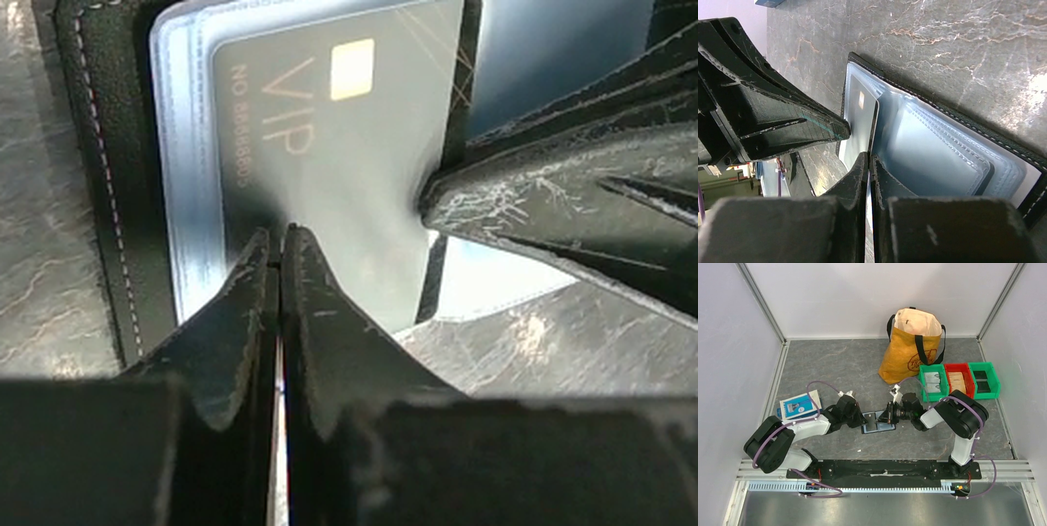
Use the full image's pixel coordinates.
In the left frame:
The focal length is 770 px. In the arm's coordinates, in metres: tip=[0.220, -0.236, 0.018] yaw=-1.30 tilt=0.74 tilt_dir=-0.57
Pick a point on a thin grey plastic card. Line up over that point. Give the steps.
Thin grey plastic card: pixel (338, 130)
Where the gripper would land: (247, 226)
Gap right in the picture ≈ 0.014 m
Gap up in the picture ≈ 0.022 m
Picture right, in the arm's axes = (cos(yaw), sin(yaw)) = (cos(-1.30), sin(-1.30)) = (0.267, -0.964)
Picture up, in the arm's axes = (-sin(yaw), cos(yaw)) = (0.964, 0.267)
Move = gap right · picture right + gap up · picture up = 0.014 · (0.267, -0.964) + 0.022 · (0.964, 0.267) = (0.025, -0.008) m
Goal = tip + move = (0.220, -0.236) + (0.025, -0.008) = (0.245, -0.244) m
Length of the move = √(0.025² + (-0.008)²) = 0.026 m
Lined up before moving (within 0.02 m)? 0.026 ≥ 0.02, so no
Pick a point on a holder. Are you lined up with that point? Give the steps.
Holder: pixel (94, 109)
Where the gripper would land: (247, 226)
Gap right in the picture ≈ -0.032 m
Gap up in the picture ≈ 0.034 m
Picture right, in the arm's axes = (cos(yaw), sin(yaw)) = (cos(-1.30), sin(-1.30)) = (0.267, -0.964)
Picture up, in the arm's axes = (-sin(yaw), cos(yaw)) = (0.964, 0.267)
Move = gap right · picture right + gap up · picture up = -0.032 · (0.267, -0.964) + 0.034 · (0.964, 0.267) = (0.024, 0.040) m
Goal = tip + move = (0.220, -0.236) + (0.024, 0.040) = (0.244, -0.196) m
Length of the move = √(0.024² + 0.040²) = 0.047 m
Lined up (within 0.02 m)? 0.047 ≥ 0.02, so no
